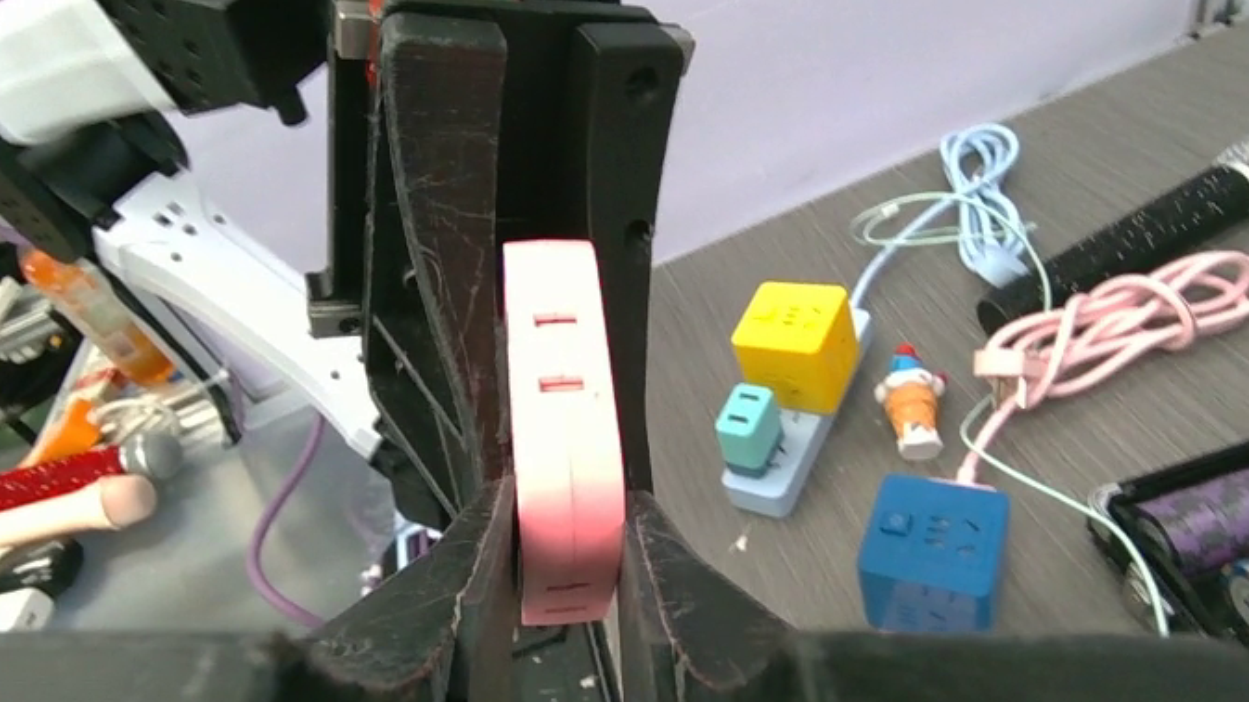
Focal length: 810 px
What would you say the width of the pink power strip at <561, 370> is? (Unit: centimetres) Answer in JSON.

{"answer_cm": 1.6}

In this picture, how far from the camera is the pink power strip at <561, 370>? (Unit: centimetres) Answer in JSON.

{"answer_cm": 13.0}

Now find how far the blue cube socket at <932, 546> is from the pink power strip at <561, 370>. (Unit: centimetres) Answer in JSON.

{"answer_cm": 30.3}

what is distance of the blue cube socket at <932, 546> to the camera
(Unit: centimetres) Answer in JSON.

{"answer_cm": 37.4}

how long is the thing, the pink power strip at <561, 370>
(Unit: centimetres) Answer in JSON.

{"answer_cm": 6.7}

